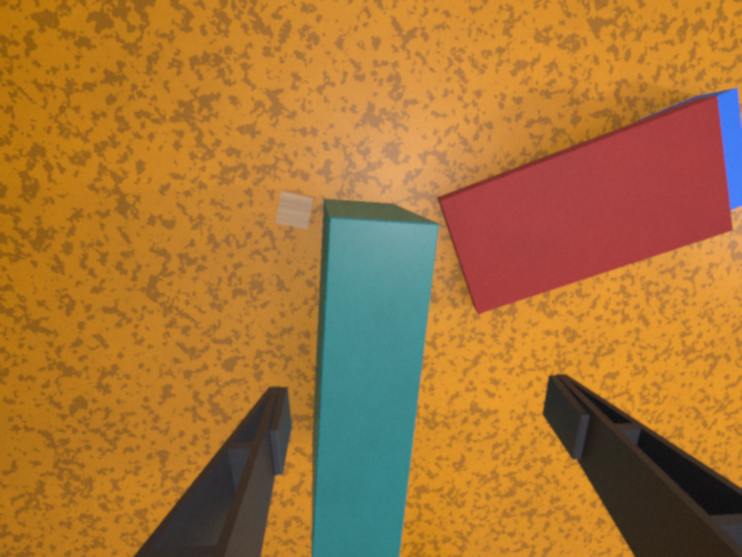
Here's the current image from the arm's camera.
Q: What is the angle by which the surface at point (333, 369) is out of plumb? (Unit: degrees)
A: 90
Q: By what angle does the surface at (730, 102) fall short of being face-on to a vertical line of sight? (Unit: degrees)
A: 0
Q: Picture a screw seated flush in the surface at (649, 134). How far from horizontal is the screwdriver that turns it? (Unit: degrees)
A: 80
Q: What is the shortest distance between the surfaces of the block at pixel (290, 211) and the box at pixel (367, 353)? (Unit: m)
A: 0.008
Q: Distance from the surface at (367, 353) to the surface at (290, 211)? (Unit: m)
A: 0.123
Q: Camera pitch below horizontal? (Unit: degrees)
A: 73
